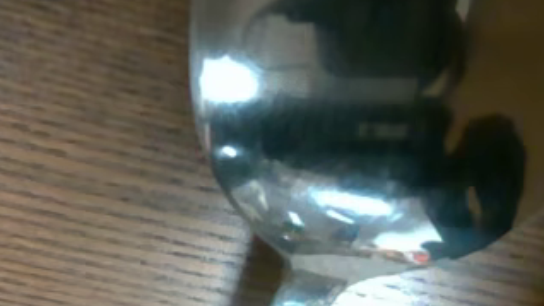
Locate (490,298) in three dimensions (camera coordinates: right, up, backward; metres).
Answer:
(0.033, -0.022, -0.084)

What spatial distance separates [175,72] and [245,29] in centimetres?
1.4

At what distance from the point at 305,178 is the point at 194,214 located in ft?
0.074

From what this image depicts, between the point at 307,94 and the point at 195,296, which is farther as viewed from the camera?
the point at 195,296

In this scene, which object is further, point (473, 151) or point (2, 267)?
point (2, 267)

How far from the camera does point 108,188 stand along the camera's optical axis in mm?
74

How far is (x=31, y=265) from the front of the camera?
3.16 inches

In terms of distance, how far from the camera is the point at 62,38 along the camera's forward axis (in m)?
0.064

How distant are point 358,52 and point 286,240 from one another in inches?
0.89

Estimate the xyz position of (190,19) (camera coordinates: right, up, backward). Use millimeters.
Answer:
(-9, 15, -63)

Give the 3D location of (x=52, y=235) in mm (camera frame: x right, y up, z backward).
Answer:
(-32, -12, -78)

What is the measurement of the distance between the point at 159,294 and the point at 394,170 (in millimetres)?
44

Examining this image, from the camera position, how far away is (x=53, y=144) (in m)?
0.070

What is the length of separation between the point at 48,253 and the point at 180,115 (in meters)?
0.031

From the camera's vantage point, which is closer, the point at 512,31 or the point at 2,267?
the point at 512,31

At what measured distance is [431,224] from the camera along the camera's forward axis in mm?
61

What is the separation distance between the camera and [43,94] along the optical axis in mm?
67

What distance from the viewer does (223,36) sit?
0.057 meters

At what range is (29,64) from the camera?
6.5 cm

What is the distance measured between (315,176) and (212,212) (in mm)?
22

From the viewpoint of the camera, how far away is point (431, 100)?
57 millimetres
